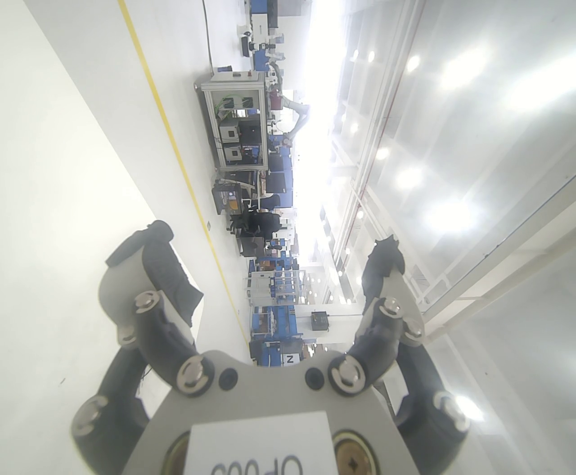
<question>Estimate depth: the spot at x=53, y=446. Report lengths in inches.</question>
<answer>~11.8 inches</answer>
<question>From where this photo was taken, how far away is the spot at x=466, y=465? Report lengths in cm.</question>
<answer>~408.9 centimetres</answer>
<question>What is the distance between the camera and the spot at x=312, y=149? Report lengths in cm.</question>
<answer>~573.1 centimetres</answer>
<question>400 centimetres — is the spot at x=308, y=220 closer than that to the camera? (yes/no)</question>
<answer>no</answer>
